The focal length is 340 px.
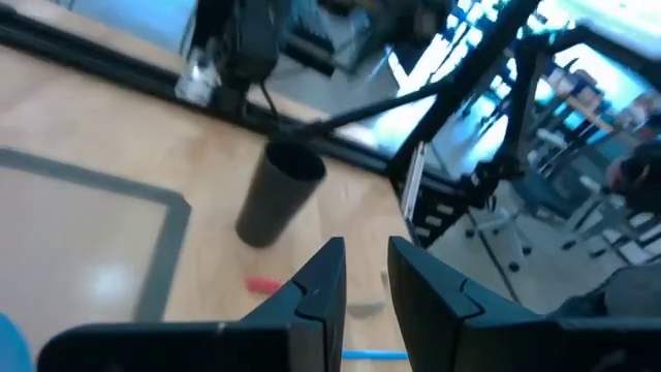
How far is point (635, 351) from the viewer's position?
0.04 m

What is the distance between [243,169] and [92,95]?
23.5 cm

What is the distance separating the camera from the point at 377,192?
2.168 ft

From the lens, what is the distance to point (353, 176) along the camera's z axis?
0.66 meters

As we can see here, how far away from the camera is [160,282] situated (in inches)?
13.35

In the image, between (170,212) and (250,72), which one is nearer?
(170,212)

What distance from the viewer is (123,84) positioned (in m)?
0.52

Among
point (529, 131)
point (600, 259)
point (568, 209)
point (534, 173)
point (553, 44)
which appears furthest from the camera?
point (600, 259)

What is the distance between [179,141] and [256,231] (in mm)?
201

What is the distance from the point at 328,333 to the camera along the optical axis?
0.201 feet

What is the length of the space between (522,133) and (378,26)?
57.7cm

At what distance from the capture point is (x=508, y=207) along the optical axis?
296.7 centimetres

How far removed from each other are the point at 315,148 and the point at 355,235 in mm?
200

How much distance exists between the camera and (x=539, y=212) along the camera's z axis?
230.4 cm

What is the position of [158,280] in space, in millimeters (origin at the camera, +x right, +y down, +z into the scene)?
(-178, 93, 339)

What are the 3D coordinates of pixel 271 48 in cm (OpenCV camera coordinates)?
(-9.5, -21.7, 51.1)

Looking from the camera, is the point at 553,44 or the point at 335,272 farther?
the point at 553,44
